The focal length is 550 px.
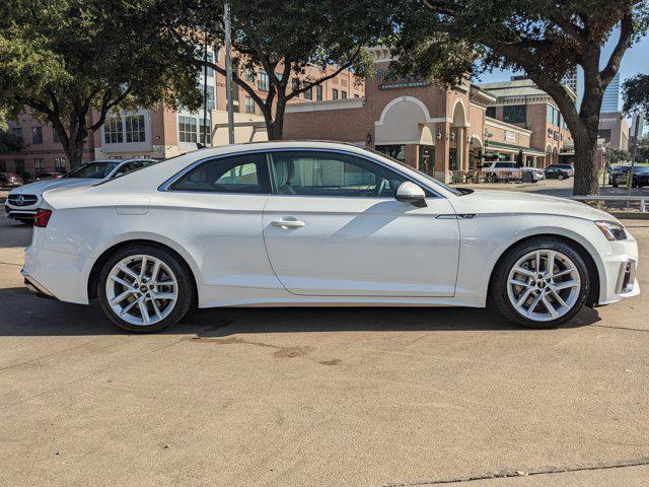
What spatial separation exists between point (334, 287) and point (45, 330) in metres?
2.65

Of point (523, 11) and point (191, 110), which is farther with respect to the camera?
point (191, 110)

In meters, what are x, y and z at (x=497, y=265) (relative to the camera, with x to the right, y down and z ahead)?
(1.47, 0.19, 4.67)

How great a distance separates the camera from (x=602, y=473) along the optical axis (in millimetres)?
2600

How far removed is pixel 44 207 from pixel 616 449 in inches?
183

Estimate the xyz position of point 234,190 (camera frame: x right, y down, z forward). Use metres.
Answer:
(-0.78, -0.46, 4.80)

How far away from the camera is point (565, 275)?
184 inches

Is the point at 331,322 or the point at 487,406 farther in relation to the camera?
the point at 331,322

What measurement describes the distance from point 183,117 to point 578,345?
52.2 meters

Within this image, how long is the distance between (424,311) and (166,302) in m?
2.40

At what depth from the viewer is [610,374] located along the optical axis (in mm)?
3727

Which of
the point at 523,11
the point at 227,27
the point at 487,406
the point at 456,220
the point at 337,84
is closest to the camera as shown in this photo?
the point at 487,406

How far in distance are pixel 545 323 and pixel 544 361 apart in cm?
77

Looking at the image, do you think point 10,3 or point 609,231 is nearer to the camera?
point 609,231

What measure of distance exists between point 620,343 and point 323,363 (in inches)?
93.5

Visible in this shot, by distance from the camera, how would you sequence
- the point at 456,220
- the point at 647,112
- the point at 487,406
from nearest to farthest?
the point at 487,406 < the point at 456,220 < the point at 647,112

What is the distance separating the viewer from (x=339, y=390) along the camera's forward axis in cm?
355

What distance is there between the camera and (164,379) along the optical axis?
148 inches

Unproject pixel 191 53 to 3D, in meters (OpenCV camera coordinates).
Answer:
(-4.80, -6.85, 19.83)

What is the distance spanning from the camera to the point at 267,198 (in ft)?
15.5

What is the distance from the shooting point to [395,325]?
16.1 feet

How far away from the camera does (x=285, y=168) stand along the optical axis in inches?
190

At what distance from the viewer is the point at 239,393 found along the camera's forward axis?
11.6 ft
